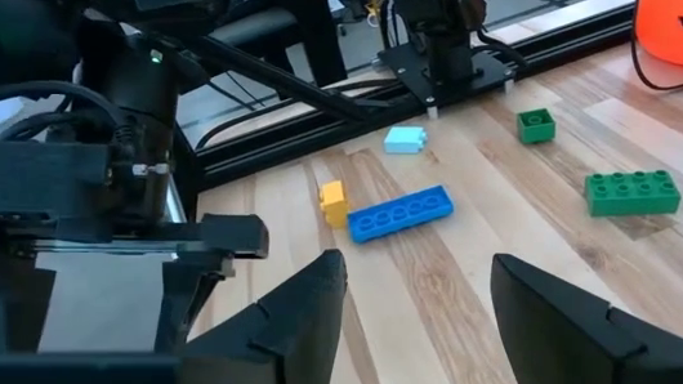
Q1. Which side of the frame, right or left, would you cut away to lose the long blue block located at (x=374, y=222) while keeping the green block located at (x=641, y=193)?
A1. left

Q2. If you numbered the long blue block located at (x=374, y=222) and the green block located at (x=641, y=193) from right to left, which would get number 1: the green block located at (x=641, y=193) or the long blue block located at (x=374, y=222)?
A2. the green block

